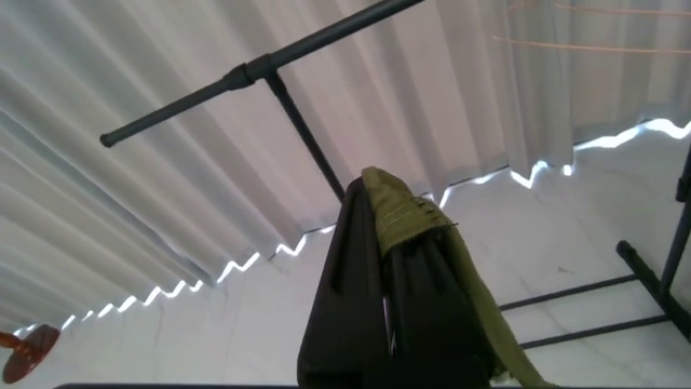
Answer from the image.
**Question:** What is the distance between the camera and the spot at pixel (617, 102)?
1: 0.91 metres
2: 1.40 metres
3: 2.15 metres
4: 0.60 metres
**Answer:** 2: 1.40 metres

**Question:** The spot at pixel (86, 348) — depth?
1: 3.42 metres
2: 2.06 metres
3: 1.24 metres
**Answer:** 2: 2.06 metres

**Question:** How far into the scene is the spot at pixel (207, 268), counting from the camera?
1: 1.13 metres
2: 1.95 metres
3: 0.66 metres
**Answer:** 2: 1.95 metres

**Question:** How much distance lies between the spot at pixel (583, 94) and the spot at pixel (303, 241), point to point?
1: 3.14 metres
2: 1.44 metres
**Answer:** 2: 1.44 metres

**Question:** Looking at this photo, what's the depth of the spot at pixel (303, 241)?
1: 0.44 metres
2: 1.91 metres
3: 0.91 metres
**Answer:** 2: 1.91 metres

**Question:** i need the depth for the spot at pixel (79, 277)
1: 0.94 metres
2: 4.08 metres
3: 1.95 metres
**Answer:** 3: 1.95 metres

